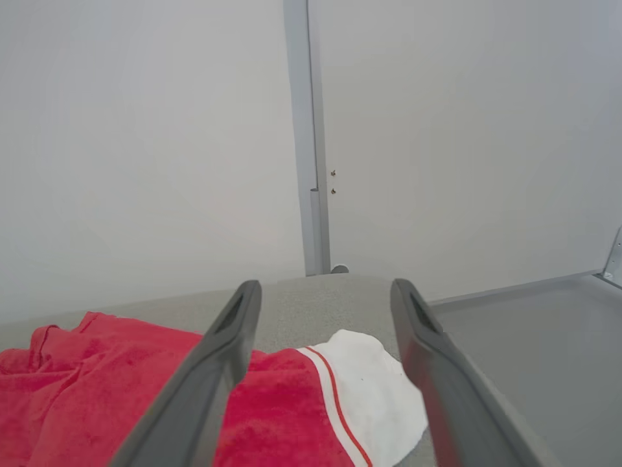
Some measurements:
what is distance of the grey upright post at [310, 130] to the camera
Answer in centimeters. In camera coordinates, the grey upright post at [310, 130] has a depth of 62.5 cm.
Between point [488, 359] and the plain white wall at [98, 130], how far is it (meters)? Measured point to point, the plain white wall at [98, 130] and point [488, 359] are 1.011 m apart.
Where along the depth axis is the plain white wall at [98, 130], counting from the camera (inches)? In camera coordinates, the plain white wall at [98, 130] has a depth of 19.7 in.
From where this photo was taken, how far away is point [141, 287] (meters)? The range from the camera to point [141, 287] is 0.607 m.
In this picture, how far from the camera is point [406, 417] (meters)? The distance from the camera to point [406, 417] is 0.261 m.
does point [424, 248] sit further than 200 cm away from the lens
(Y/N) N.
